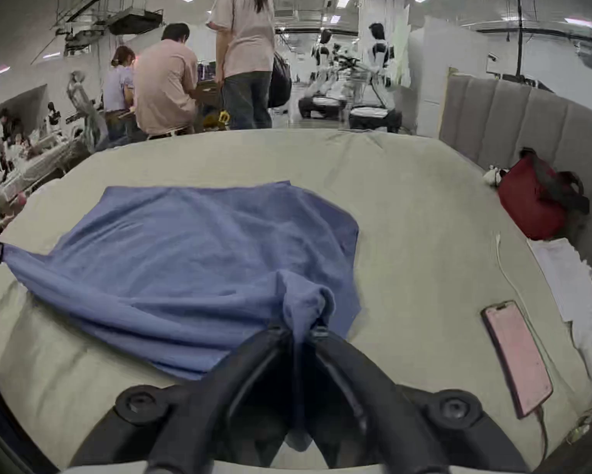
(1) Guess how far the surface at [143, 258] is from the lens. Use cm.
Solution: 29.3 centimeters.
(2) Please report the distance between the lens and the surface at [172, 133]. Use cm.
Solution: 121.0 centimeters.
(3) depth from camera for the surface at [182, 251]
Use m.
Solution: 0.306 meters.
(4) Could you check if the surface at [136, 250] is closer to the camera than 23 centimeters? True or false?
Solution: False.
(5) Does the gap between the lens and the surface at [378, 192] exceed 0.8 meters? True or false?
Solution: False.
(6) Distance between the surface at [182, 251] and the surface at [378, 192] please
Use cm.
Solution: 39.4 centimeters.
